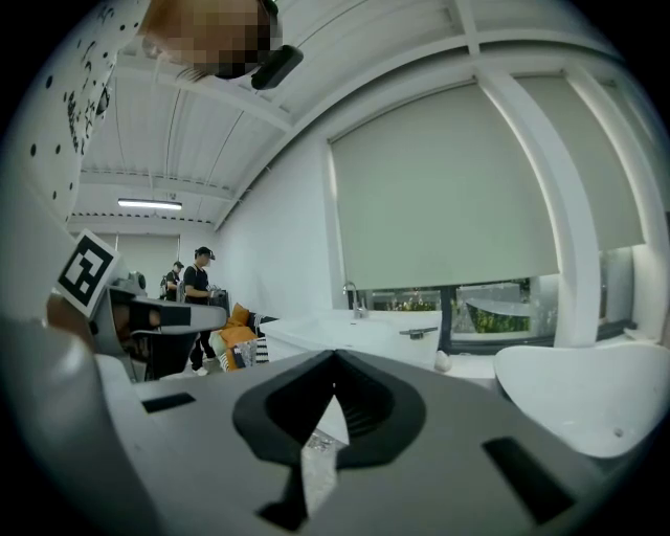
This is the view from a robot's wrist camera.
Input: farther from camera: the spot at pixel x=466, y=367 or the spot at pixel x=353, y=267? Answer in JSON.
Output: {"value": "spot at pixel x=353, y=267"}
Input: How far is the spot at pixel x=475, y=283 located from the spot at pixel x=260, y=141? In metres, please. Answer in JSON.
Output: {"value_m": 2.120}
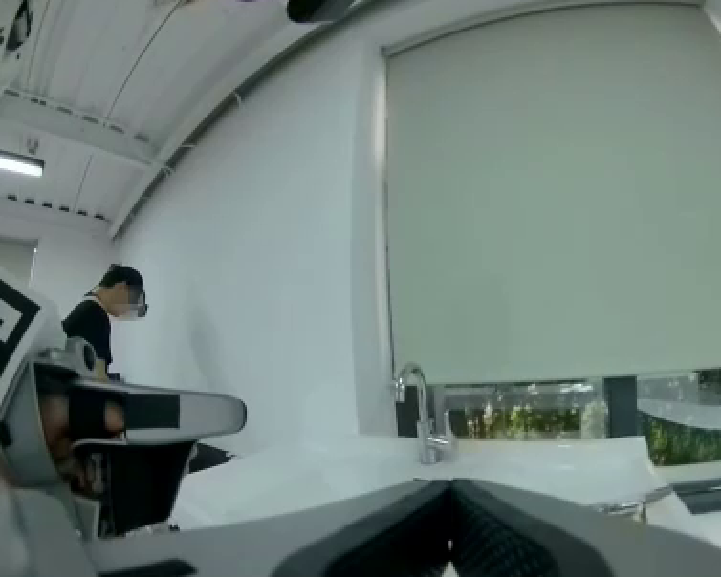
Input: farther from camera: the spot at pixel x=211, y=344 or the spot at pixel x=528, y=172? Answer in JSON.
Output: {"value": "spot at pixel x=211, y=344"}
Input: How far is the spot at pixel x=211, y=344 located from the spot at pixel x=591, y=249? In metres, please. Answer in JSON.
Output: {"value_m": 1.628}
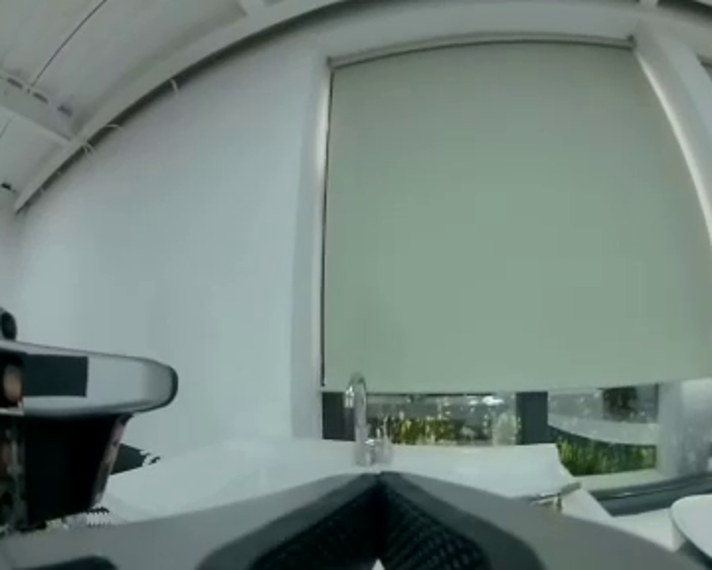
Input: farther from camera: the spot at pixel x=216, y=402 or the tap at x=358, y=412? Answer in JSON.
Output: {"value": "spot at pixel x=216, y=402"}
Input: How far is the tap at x=358, y=412 located from the spot at pixel x=180, y=448? In metres, please. Answer in JSON.
Output: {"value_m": 0.791}
